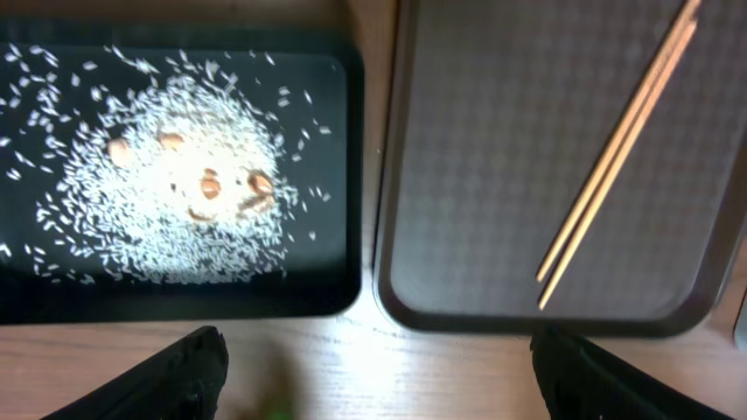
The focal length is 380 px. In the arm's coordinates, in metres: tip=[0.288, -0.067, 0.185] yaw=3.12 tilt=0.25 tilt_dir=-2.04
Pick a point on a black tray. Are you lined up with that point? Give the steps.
Black tray: at (318, 65)
Going straight down, the gripper lands at: (347, 197)
Offset right in the image ≈ -0.019 m
Offset up in the image ≈ 0.091 m
Image right, in the arm's axes = (cos(yaw), sin(yaw)) = (cos(3.12), sin(3.12)) = (-1.000, 0.022)
Image up, in the arm's axes = (-sin(yaw), cos(yaw)) = (-0.022, -1.000)
Move = offset right × image right + offset up × image up = -0.019 × (-1.000, 0.022) + 0.091 × (-0.022, -1.000) = (0.017, -0.091) m
Target = tip + move = (0.288, -0.067) + (0.017, -0.091) = (0.305, -0.158) m
Distance to move = √(0.017² + (-0.091)²) = 0.093 m
Lined up (within 0.02 m)? 0.093 ≥ 0.02, so no
